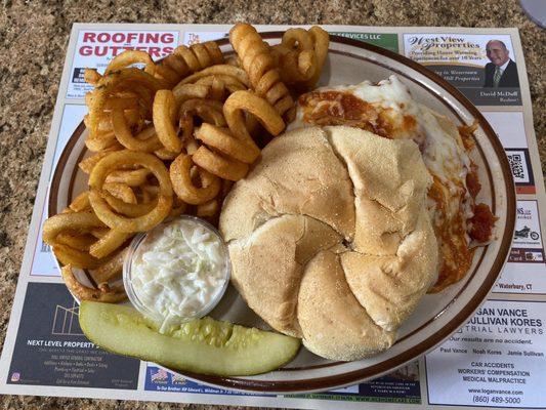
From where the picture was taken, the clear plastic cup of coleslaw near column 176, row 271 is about 47.1 cm away.
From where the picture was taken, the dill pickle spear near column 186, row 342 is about 46.9 cm away.
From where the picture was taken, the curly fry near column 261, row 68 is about 48.9 cm away.
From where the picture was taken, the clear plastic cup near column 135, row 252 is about 48.4 cm away.
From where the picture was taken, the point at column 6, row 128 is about 60.9 cm away.
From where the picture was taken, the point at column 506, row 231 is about 51.1 cm away.
